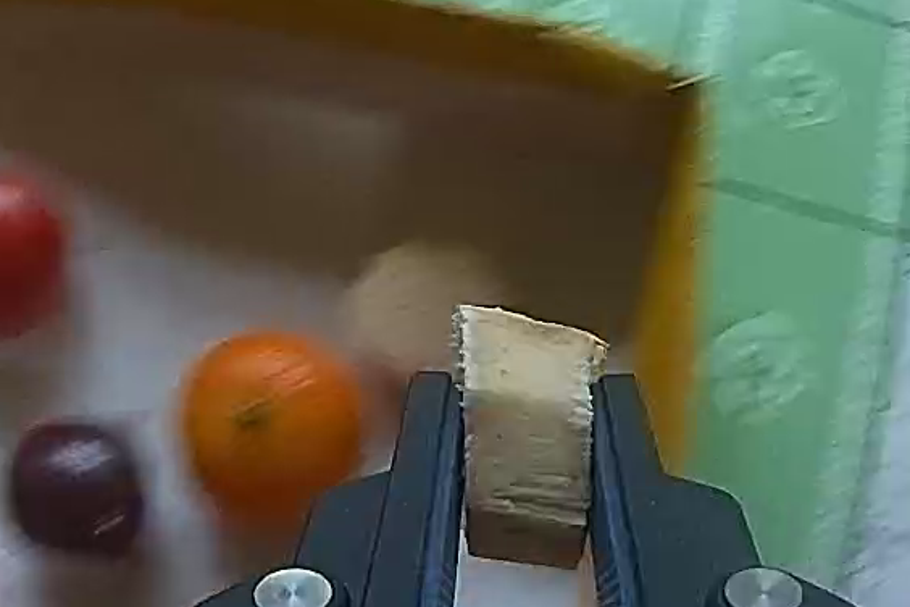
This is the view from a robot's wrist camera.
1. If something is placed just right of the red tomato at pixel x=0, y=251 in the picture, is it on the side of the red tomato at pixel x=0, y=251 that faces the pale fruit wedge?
Yes.
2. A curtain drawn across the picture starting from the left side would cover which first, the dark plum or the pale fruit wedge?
The dark plum.
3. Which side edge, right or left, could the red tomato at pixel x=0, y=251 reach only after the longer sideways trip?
Right.
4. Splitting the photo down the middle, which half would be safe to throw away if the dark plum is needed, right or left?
Right.
